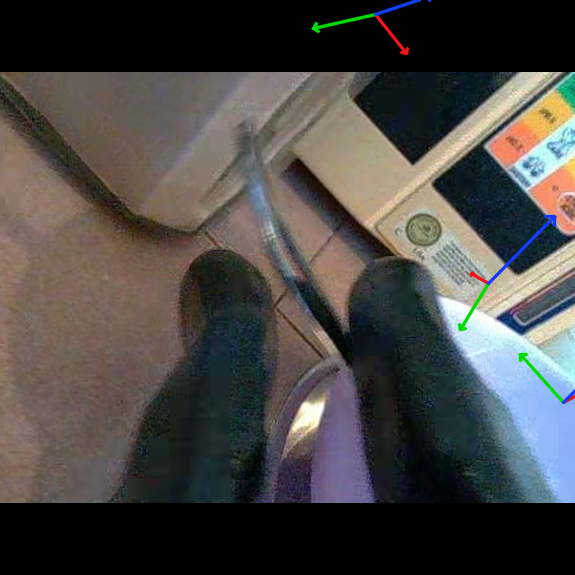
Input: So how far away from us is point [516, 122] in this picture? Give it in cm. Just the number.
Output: 25.5
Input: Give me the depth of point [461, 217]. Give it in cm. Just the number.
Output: 28.2
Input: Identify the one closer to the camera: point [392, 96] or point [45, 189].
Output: point [45, 189]
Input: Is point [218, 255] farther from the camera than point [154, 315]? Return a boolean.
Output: False
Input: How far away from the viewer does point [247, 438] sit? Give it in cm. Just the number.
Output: 6.4
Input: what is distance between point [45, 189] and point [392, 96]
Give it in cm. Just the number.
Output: 17.9
